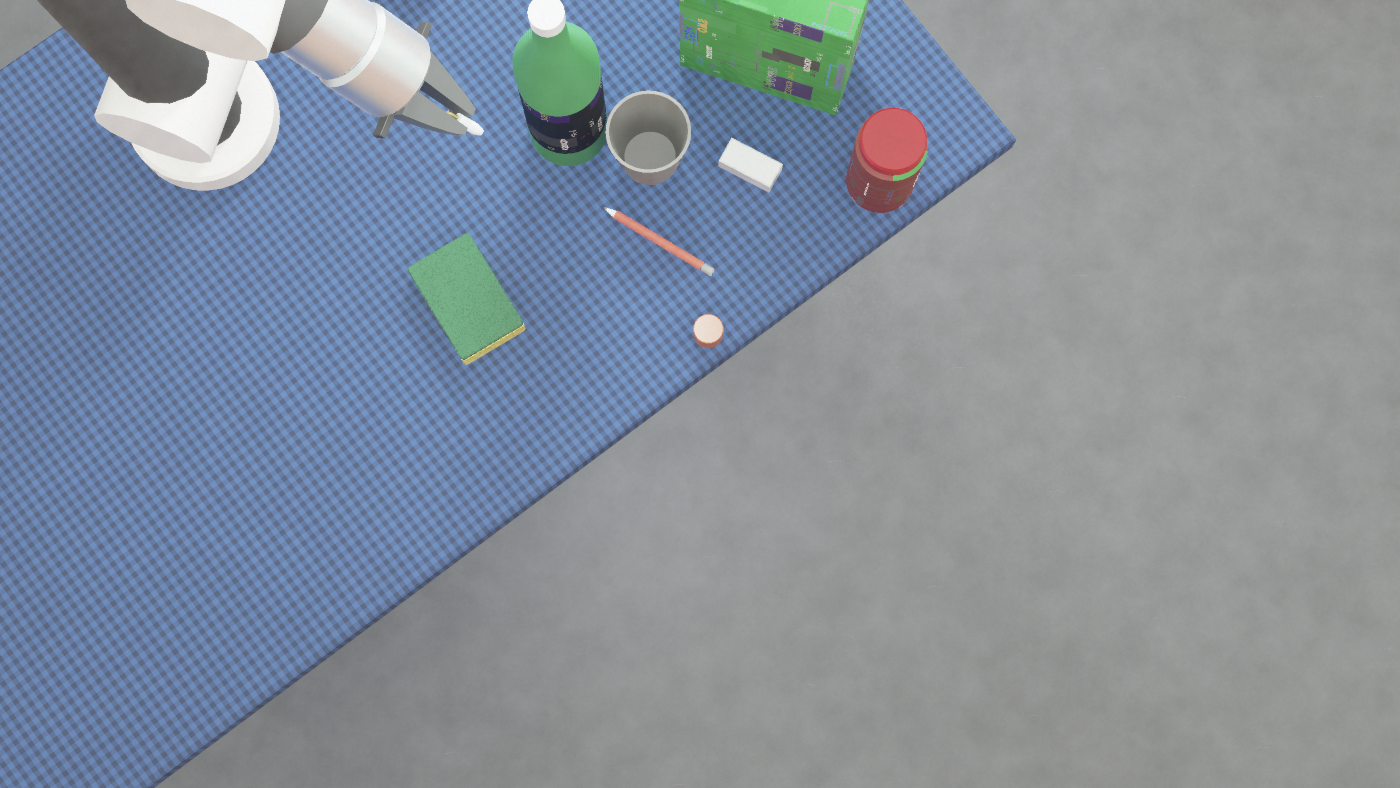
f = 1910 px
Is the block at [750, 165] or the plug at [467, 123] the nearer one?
plug
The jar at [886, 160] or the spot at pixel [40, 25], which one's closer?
jar at [886, 160]
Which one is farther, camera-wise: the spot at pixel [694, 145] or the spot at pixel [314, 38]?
spot at pixel [694, 145]
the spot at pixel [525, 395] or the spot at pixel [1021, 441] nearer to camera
spot at pixel [525, 395]
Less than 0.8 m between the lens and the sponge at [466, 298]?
no
